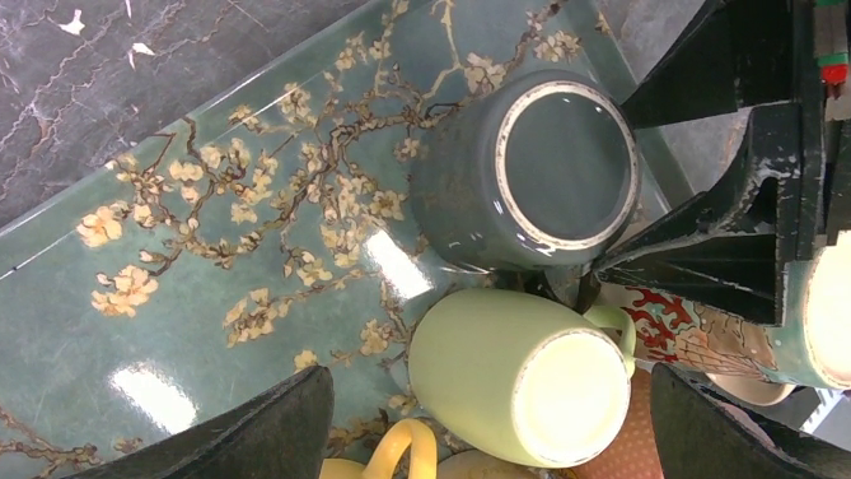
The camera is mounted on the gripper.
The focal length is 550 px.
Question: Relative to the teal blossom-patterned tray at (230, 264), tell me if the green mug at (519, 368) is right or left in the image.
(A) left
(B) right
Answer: (B) right

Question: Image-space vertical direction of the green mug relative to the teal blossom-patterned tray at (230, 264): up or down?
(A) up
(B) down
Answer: (B) down

